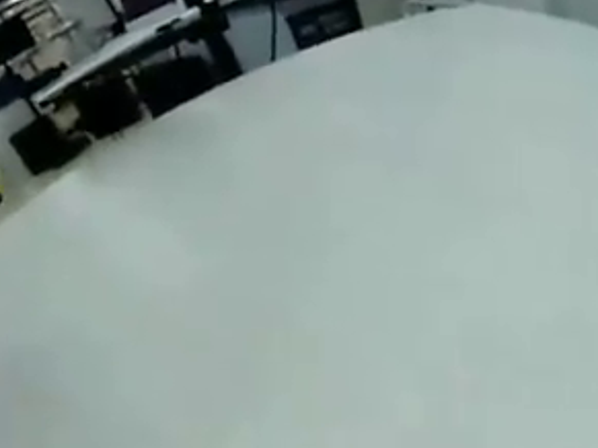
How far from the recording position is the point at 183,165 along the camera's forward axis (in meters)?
0.38

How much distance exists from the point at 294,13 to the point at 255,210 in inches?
76.79

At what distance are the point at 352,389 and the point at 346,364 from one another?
0.01m

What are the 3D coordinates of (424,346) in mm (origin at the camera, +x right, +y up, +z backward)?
(52, -46, -167)

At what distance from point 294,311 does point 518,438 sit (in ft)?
0.37

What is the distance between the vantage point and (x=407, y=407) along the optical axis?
0.14m

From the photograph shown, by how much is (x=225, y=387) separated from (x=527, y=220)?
18.4 centimetres

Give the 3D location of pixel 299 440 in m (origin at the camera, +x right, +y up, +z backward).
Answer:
(0.002, -0.076, -0.142)

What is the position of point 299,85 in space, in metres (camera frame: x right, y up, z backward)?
(0.007, 0.168, -0.506)

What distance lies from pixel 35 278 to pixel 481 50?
588 mm

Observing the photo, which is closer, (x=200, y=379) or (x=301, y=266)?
(x=200, y=379)

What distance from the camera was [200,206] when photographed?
305 millimetres

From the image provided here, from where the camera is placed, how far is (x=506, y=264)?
197 millimetres

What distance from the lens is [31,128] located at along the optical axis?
3.10 m

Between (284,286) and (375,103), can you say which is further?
(375,103)

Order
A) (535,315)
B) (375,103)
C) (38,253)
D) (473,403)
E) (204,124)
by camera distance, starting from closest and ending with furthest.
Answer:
(473,403), (535,315), (38,253), (375,103), (204,124)

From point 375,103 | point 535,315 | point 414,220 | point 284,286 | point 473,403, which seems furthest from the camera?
point 375,103

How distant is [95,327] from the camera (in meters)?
0.22

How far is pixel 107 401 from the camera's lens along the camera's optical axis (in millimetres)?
173

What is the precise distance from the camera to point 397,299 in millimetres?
191

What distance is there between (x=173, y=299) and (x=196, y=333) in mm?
34

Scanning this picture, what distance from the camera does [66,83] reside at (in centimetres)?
52.0

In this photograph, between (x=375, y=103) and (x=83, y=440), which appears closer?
(x=83, y=440)
